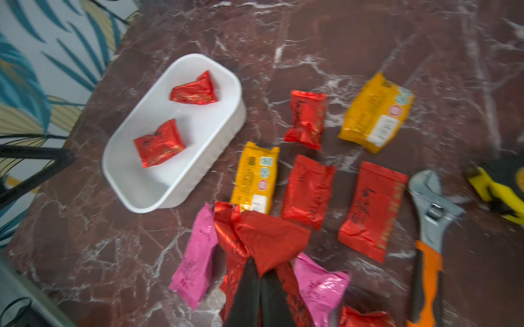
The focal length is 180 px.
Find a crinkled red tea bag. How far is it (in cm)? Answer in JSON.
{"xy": [308, 102], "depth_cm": 27.7}
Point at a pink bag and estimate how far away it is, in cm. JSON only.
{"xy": [190, 284], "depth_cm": 24.9}
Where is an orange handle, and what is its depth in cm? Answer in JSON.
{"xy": [424, 316], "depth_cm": 19.3}
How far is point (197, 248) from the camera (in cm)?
25.8
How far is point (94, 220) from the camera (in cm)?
36.2
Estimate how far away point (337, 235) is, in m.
0.247
